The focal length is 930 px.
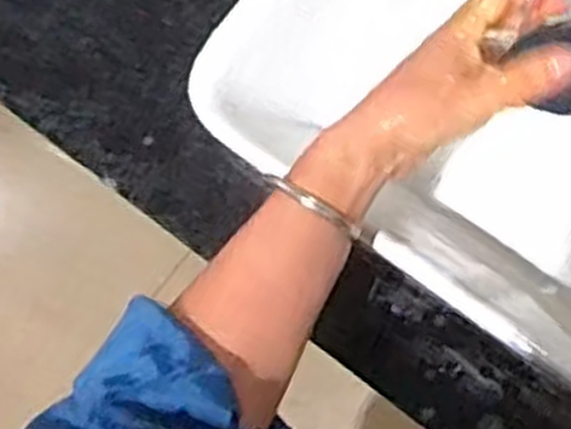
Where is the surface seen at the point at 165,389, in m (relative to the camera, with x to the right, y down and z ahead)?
(-0.047, 0.072, 0.412)

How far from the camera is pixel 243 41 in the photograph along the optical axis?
0.57 metres

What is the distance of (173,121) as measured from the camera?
71.3 centimetres

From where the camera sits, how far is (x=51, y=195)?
68.05 inches

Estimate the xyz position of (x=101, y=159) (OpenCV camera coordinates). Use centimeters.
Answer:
(-13.0, -4.2, 72.2)

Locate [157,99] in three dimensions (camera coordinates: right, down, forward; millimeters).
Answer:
(-91, -86, 721)

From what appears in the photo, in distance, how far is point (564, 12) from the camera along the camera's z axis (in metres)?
0.50

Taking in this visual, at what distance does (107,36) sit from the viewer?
2.441 feet

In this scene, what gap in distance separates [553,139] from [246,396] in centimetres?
31.3

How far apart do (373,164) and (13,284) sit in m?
1.36

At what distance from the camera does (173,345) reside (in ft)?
1.39

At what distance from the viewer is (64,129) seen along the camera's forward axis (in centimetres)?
73.5

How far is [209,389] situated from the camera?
1.359 feet

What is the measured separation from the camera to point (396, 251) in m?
0.53

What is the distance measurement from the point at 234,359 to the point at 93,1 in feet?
1.35
